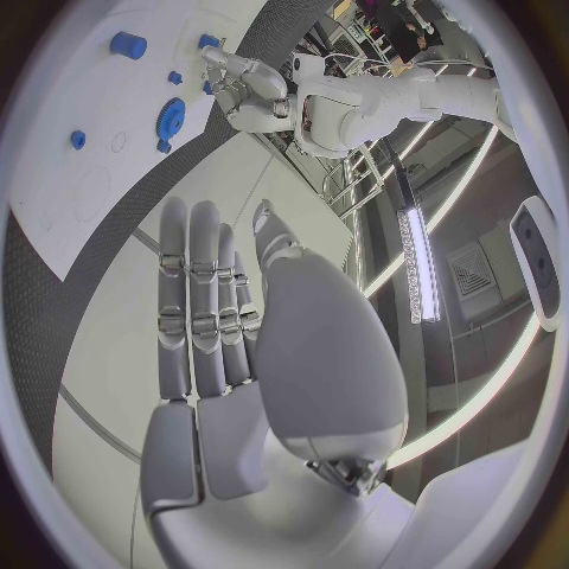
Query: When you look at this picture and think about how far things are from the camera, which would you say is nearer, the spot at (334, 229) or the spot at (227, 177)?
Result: The spot at (227, 177).
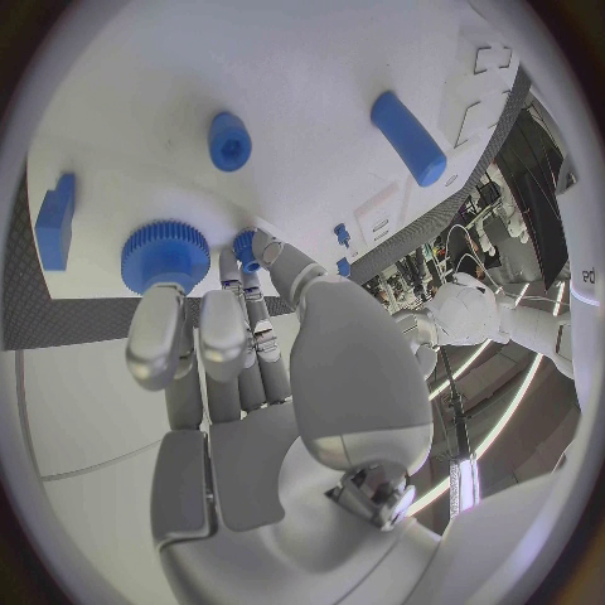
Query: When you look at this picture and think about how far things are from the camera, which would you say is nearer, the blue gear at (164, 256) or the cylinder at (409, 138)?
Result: The cylinder.
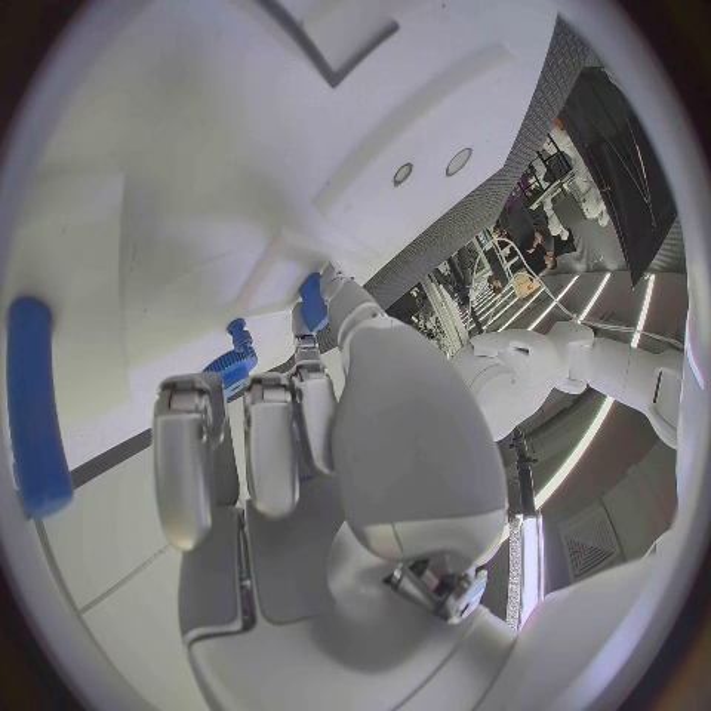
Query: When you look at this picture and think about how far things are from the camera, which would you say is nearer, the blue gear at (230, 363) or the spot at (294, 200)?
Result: The spot at (294, 200).
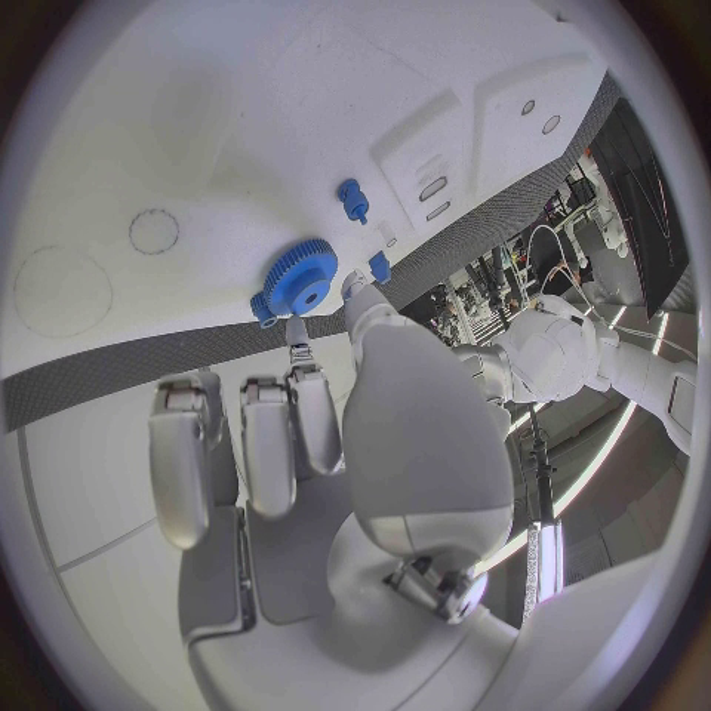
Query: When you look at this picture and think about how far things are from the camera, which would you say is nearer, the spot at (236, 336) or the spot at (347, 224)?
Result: The spot at (347, 224).
